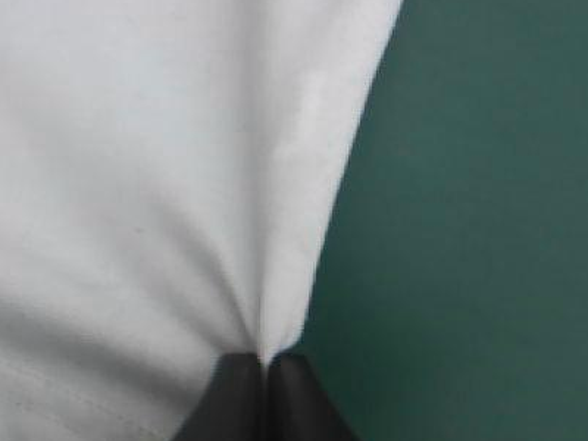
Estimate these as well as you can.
Tell me the distance from the viewpoint to the surface at x=549, y=27.
=> The surface at x=549, y=27 sits about 25.7 cm away.
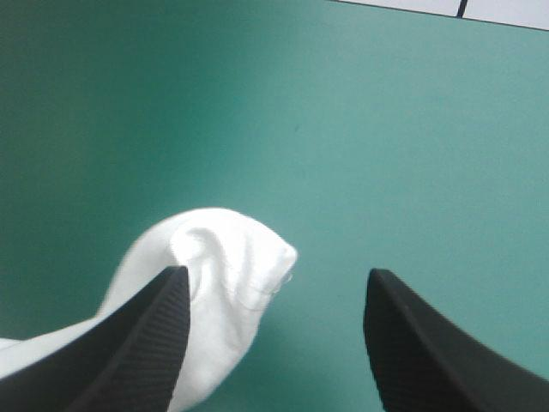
Tell me the distance from the viewpoint to the surface at x=418, y=57.
=> The surface at x=418, y=57 sits about 36.5 cm away.
